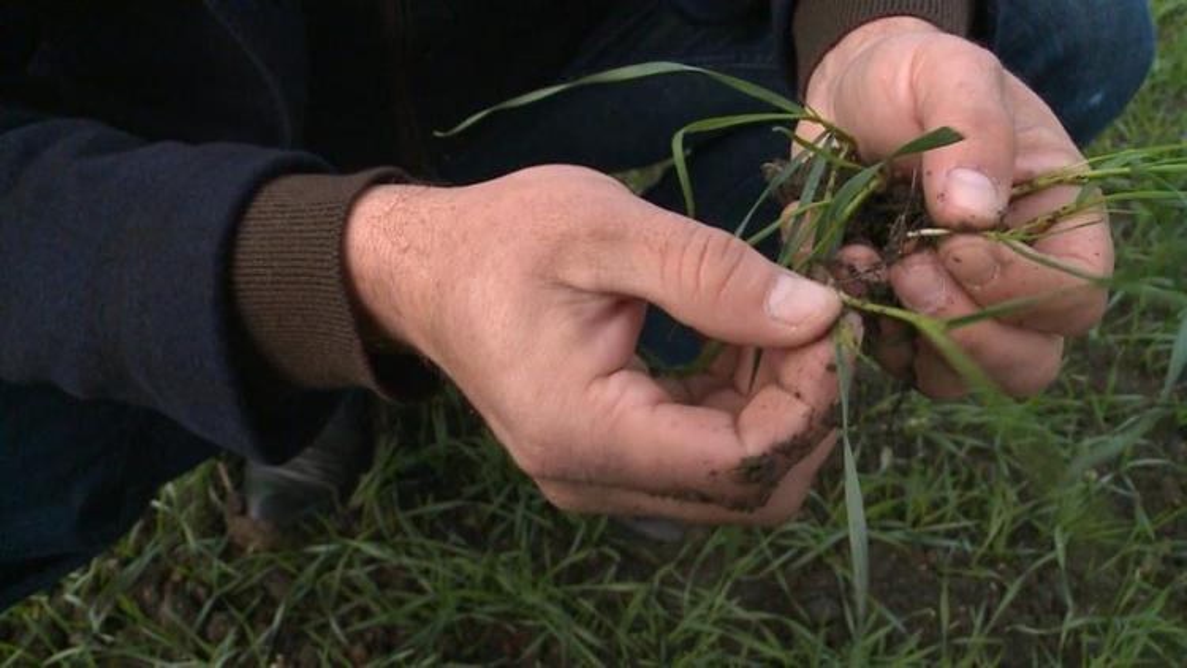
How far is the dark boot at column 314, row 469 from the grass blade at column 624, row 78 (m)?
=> 0.342 meters.
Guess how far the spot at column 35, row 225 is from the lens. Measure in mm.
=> 594 millimeters.
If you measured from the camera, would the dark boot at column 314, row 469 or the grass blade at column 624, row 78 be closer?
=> The grass blade.
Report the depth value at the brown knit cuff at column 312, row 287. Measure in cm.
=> 57.1 centimeters.
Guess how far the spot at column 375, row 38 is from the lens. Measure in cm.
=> 71.0 centimeters.
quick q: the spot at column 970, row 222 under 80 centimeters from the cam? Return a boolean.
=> True
